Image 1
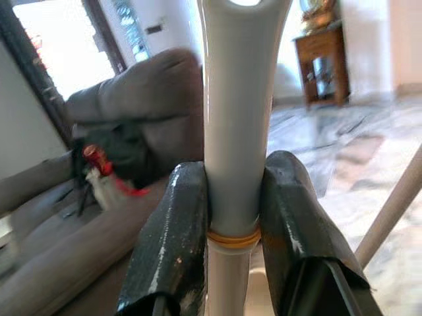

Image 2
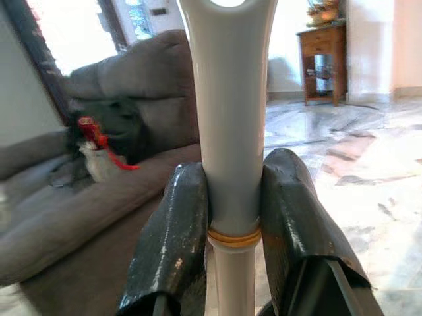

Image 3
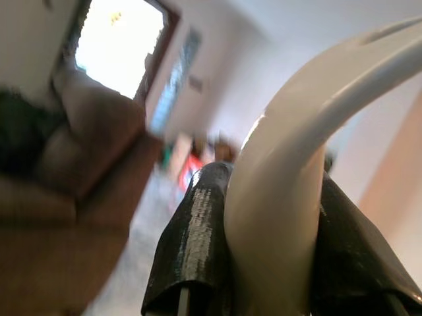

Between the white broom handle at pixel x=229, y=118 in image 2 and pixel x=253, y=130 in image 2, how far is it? Estimated: 0.3 in.
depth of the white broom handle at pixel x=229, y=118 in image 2 The white broom handle at pixel x=229, y=118 in image 2 sits about 3.0 in away.
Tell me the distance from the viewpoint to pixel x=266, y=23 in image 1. I'd estimate 2.5 in.
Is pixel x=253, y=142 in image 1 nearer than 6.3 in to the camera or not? yes
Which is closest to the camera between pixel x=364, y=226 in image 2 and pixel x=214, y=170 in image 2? Should be pixel x=214, y=170 in image 2.
